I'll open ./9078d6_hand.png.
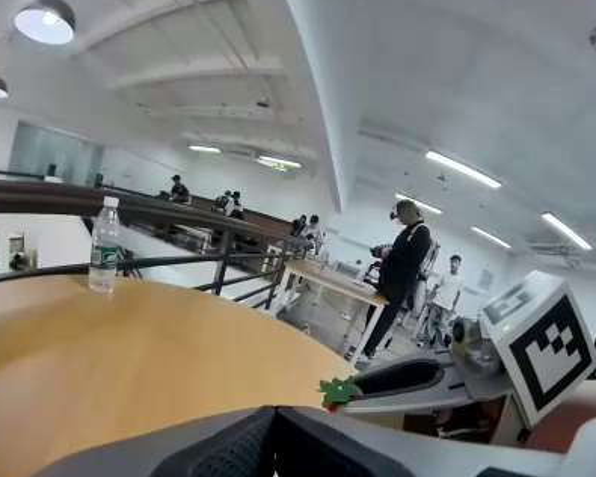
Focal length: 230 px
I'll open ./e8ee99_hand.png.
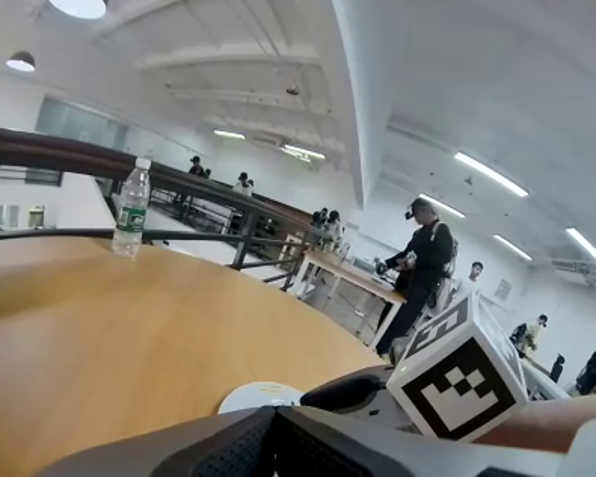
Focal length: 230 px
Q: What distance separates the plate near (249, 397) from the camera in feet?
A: The depth of the plate near (249, 397) is 0.7 ft.
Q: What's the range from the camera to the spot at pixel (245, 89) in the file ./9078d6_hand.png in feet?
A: The scene depth at the spot at pixel (245, 89) in the file ./9078d6_hand.png is 13.4 ft.
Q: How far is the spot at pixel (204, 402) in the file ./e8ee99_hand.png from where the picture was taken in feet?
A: From where the picture was taken, the spot at pixel (204, 402) in the file ./e8ee99_hand.png is about 0.6 ft away.
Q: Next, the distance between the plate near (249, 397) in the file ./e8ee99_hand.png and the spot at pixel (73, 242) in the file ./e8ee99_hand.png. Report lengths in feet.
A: The distance from the plate near (249, 397) in the file ./e8ee99_hand.png to the spot at pixel (73, 242) in the file ./e8ee99_hand.png is 1.8 ft.
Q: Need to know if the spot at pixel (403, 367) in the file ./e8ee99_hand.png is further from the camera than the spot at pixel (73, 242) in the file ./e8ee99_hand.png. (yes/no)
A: no
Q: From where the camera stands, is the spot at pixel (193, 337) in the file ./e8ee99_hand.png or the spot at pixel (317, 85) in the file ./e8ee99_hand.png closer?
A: Of the spot at pixel (193, 337) in the file ./e8ee99_hand.png and the spot at pixel (317, 85) in the file ./e8ee99_hand.png, the one in front from the camera's view is the spot at pixel (193, 337) in the file ./e8ee99_hand.png.
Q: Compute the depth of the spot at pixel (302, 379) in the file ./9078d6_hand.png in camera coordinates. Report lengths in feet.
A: The scene depth at the spot at pixel (302, 379) in the file ./9078d6_hand.png is 1.3 ft.
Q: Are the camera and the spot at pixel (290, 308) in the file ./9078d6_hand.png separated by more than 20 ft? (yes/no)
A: no
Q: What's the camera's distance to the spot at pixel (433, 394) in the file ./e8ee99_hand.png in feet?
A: The spot at pixel (433, 394) in the file ./e8ee99_hand.png has a depth from the camera of 0.3 ft.
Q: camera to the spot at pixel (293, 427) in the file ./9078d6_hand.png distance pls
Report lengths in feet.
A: Looking through the camera, the spot at pixel (293, 427) in the file ./9078d6_hand.png is about 0.2 ft away.
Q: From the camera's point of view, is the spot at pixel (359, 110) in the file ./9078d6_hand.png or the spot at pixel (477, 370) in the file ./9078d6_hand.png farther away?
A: Seen from the camera, of the spot at pixel (477, 370) in the file ./9078d6_hand.png and the spot at pixel (359, 110) in the file ./9078d6_hand.png the further one is the spot at pixel (359, 110) in the file ./9078d6_hand.png.
